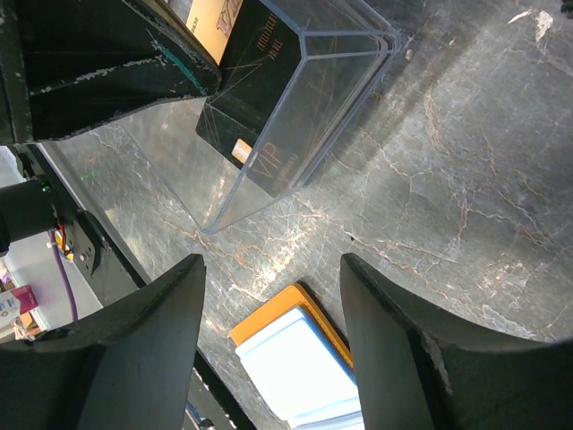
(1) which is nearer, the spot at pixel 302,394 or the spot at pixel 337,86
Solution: The spot at pixel 337,86.
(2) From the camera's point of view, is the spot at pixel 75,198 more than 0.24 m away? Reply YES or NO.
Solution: YES.
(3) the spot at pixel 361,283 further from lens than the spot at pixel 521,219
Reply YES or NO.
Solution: NO.
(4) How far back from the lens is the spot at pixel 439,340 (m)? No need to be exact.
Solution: 0.07 m.
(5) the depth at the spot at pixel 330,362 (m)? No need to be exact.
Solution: 0.22 m.
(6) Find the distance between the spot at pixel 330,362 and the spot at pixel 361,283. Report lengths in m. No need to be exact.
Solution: 0.13 m.
